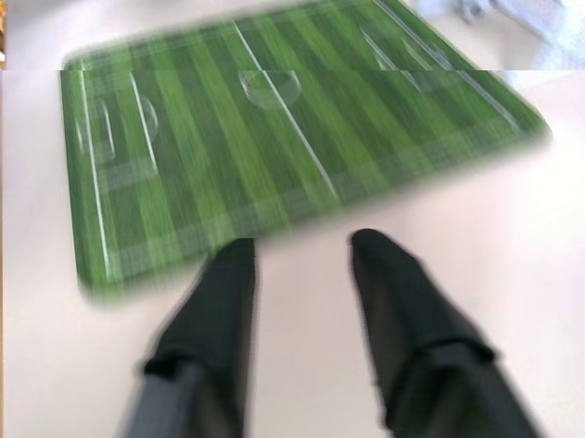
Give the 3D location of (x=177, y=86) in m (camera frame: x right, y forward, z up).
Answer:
(-0.074, 0.237, 0.085)

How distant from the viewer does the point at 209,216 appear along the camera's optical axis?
0.181 m

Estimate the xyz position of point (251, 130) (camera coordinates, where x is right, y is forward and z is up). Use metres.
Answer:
(-0.024, 0.212, 0.050)

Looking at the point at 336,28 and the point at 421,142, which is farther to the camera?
the point at 336,28

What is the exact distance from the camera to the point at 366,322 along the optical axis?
0.087 meters

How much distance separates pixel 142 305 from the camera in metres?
0.159

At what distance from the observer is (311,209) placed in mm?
180

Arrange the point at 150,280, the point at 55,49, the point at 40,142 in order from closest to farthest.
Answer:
1. the point at 150,280
2. the point at 40,142
3. the point at 55,49

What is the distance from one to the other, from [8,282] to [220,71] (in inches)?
6.63

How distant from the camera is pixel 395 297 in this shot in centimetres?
6.8

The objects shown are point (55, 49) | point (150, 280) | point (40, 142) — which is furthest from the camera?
point (55, 49)

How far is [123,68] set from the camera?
25.1cm

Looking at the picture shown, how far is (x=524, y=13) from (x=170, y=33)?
253mm

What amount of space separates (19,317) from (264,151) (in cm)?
13.8

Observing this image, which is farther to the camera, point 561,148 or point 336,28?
point 336,28

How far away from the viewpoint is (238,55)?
0.824 feet

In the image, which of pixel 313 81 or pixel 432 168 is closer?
pixel 432 168

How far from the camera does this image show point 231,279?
0.234 ft

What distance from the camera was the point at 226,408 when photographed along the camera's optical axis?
61 millimetres

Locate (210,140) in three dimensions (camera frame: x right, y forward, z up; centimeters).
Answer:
(-4.6, 20.9, 4.5)

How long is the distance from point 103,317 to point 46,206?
74 mm

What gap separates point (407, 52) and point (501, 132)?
3.28 inches

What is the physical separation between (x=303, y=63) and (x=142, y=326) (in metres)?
0.185
